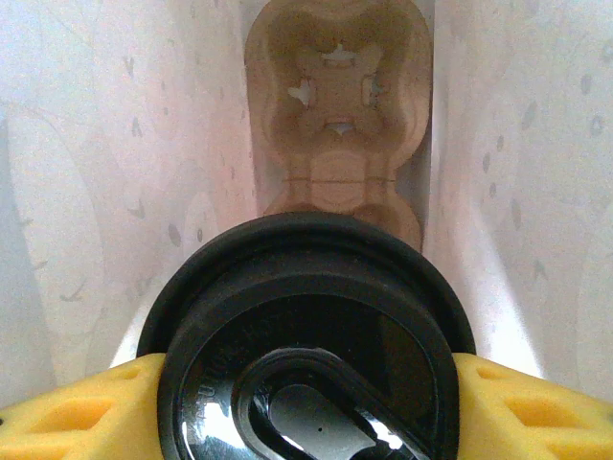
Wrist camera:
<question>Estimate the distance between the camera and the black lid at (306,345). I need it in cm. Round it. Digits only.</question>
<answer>8</answer>
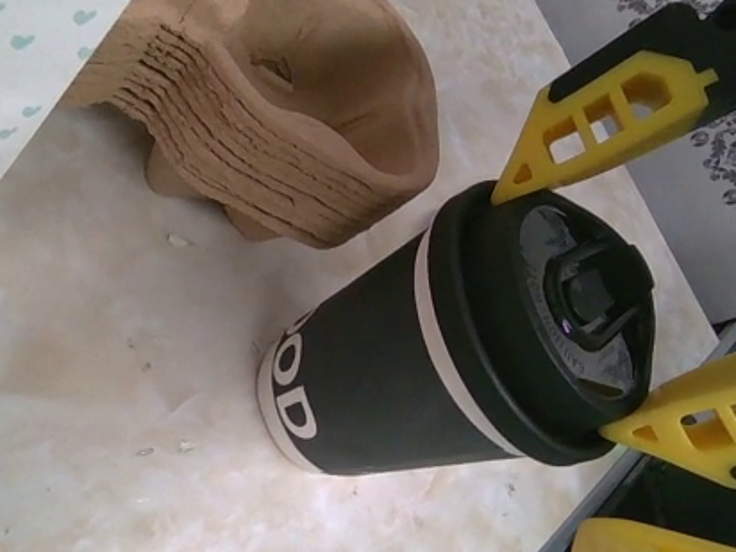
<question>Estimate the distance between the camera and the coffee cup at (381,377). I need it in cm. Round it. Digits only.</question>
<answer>21</answer>
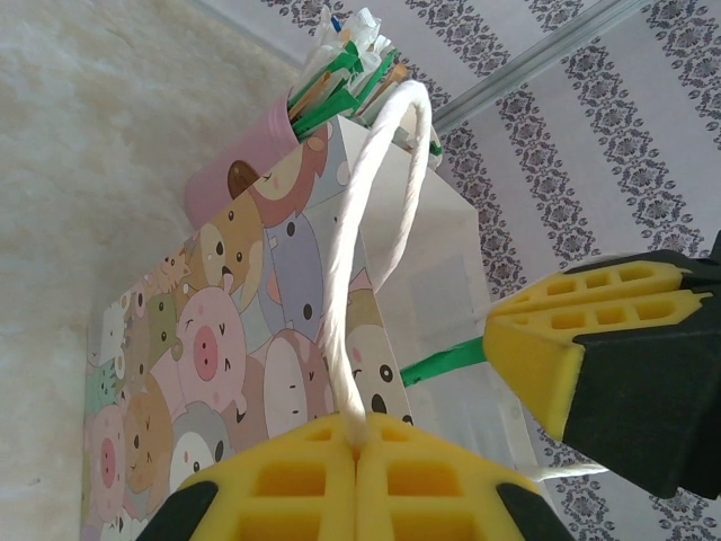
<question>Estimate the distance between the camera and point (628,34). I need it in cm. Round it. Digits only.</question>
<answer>74</answer>
